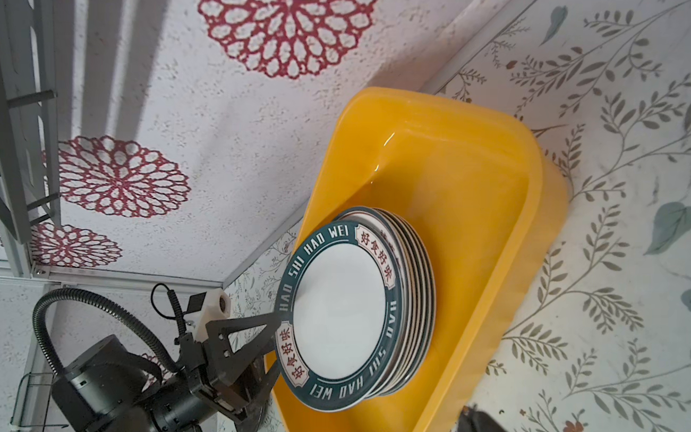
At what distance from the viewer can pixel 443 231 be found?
349 millimetres

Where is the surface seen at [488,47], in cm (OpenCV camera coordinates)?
(12.9, -14.5, 35.0)

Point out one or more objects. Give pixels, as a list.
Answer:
- black plate (253,424)

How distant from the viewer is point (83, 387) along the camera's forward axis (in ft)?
1.004

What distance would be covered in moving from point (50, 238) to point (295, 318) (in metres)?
0.543

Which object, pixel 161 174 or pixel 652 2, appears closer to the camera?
pixel 652 2

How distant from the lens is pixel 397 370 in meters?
0.302

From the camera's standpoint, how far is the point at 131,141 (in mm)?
453

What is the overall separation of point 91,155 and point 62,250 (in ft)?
1.113

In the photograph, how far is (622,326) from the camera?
23.5 centimetres

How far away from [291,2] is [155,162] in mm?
297

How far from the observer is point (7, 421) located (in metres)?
0.593

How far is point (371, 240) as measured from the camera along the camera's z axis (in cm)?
35.6

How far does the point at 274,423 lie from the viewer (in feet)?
1.813

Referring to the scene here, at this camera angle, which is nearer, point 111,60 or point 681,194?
point 681,194

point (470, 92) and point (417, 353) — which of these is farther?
point (470, 92)

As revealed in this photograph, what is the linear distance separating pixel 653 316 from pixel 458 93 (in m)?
0.230

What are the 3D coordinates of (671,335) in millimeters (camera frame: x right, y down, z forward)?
(181, 63, 218)
